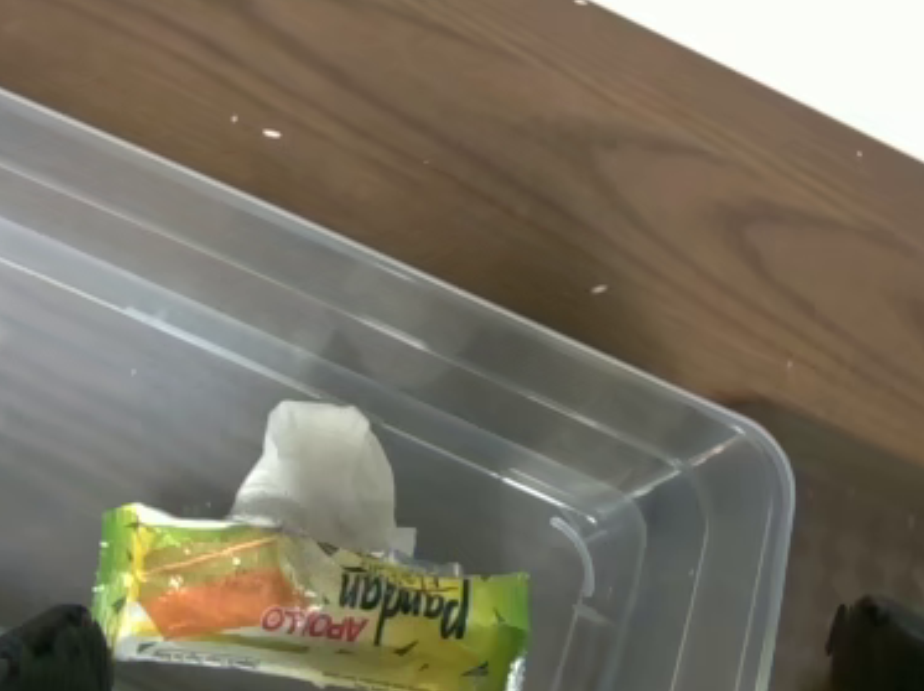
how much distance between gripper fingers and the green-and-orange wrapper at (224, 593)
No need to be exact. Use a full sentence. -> The green-and-orange wrapper at (224, 593) is located 0.17 m from the end effector's fingertips.
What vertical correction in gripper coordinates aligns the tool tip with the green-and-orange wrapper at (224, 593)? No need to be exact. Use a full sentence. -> The TCP, moving up or down in the gripper frame to center on the green-and-orange wrapper at (224, 593), needs to go 0.10 m down.
